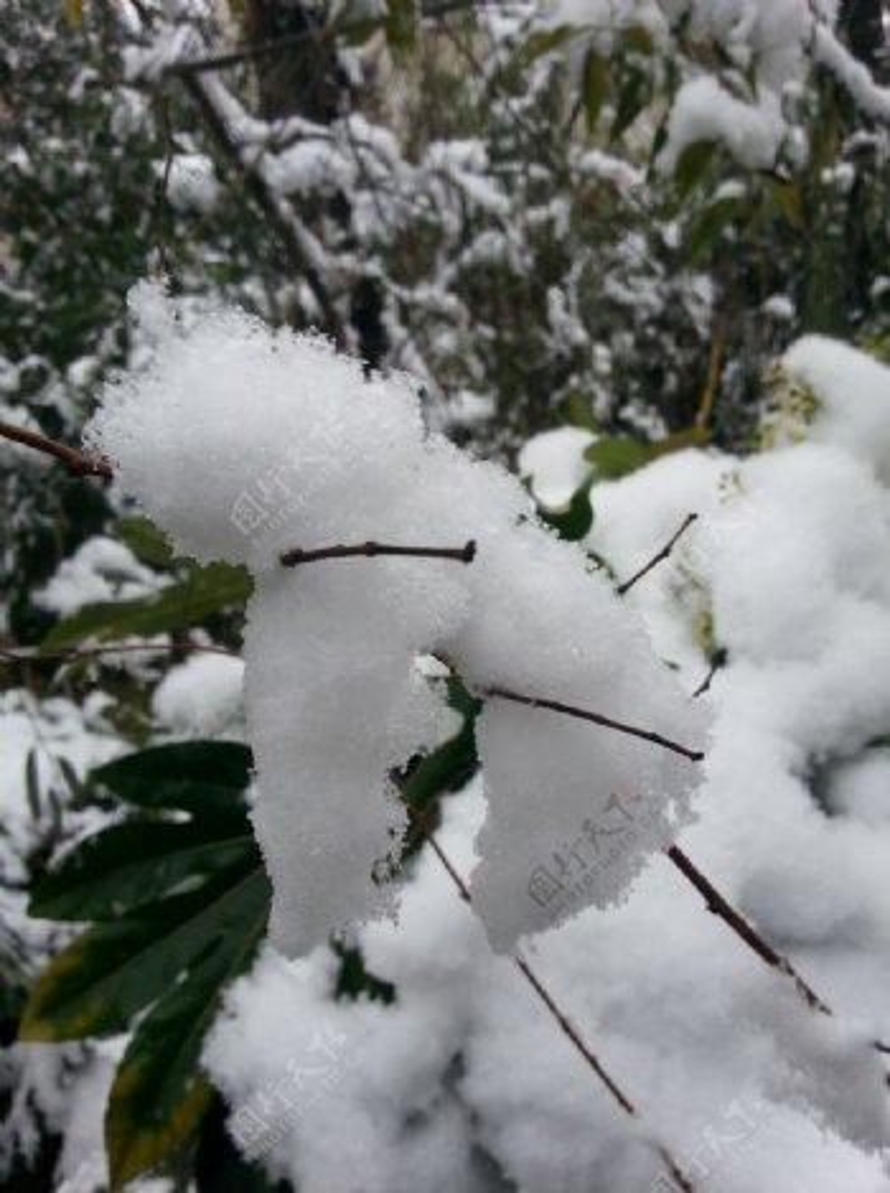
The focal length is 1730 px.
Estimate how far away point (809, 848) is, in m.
0.63
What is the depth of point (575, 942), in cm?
61.0
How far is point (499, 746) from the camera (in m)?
0.41
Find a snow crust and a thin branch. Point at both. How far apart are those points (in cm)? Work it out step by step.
Snow crust: pixel (372, 624), depth ≈ 39.2 cm
Thin branch: pixel (545, 995), depth ≈ 47.7 cm
Gap in the image plane ≈ 11.3 cm
Depth gap = 47.7 - 39.2 = 8.5 cm
Distance = sqrt(gap in the image plane^2 + depth gap^2) = sqrt(11.3^2 + 8.5^2) = 14.1 cm
